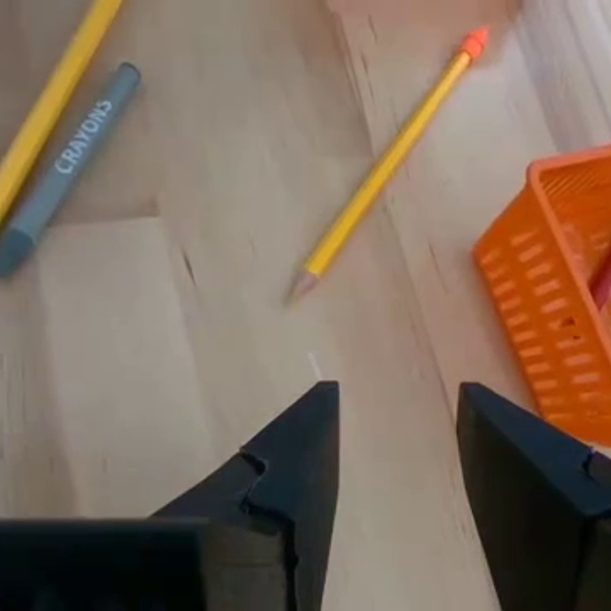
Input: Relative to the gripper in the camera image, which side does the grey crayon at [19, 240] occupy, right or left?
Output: left
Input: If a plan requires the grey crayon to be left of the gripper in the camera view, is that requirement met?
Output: yes
